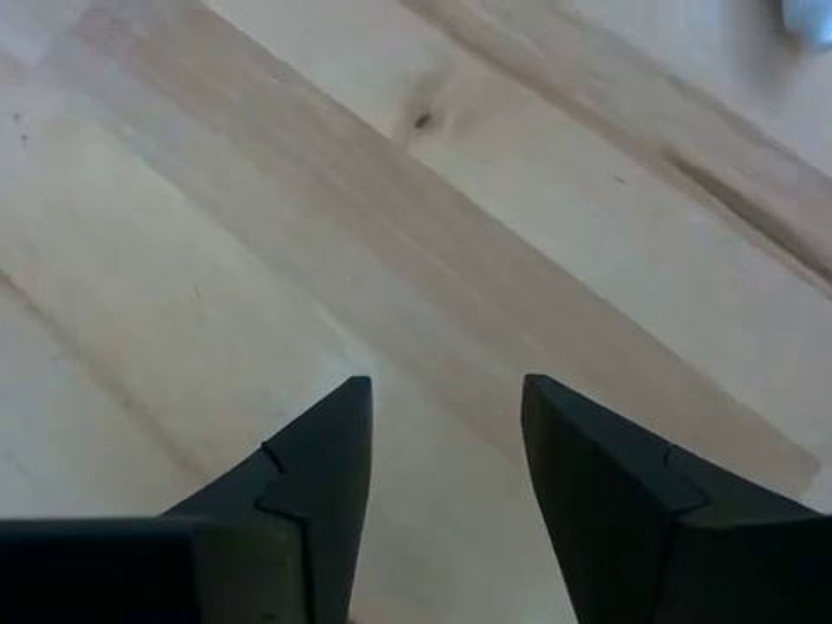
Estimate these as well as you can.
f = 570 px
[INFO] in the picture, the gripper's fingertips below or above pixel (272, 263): below
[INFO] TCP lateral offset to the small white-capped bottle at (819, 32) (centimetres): right 9
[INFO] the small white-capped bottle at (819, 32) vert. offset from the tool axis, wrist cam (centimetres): up 7
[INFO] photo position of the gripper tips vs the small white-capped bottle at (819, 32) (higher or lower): lower
